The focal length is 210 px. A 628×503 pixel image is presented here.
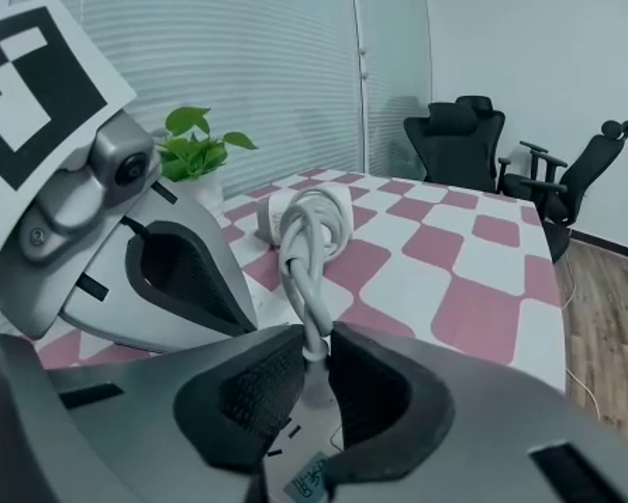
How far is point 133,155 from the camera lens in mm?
69

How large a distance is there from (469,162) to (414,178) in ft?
1.804

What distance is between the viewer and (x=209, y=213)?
13.2cm

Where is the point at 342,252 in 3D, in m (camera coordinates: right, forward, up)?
(0.036, 0.268, -0.002)

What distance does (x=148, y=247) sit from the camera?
4.29 inches

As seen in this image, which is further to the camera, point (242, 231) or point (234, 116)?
point (234, 116)

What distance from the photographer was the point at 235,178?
0.540m

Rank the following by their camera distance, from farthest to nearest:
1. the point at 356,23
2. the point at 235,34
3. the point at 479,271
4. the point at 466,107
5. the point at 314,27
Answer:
the point at 466,107
the point at 356,23
the point at 314,27
the point at 235,34
the point at 479,271

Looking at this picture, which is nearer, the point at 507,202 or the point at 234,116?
the point at 507,202

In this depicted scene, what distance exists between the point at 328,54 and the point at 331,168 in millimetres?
439

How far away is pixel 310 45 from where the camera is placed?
512mm

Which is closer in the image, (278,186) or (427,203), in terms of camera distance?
(427,203)

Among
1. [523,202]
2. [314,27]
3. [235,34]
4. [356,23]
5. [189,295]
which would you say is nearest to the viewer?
[189,295]

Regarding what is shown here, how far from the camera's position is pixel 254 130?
521mm

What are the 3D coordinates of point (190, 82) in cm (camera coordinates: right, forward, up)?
(-29.4, 36.1, 37.6)

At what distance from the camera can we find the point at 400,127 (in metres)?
1.085

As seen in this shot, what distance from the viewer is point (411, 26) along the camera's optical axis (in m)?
0.835

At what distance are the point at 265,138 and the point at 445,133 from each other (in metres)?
0.951

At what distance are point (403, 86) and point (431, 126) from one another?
37.3 cm

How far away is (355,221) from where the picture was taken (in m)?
0.332

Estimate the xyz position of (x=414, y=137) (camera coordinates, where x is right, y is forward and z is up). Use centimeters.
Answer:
(50.3, 89.6, 55.6)

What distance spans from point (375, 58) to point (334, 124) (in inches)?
18.21
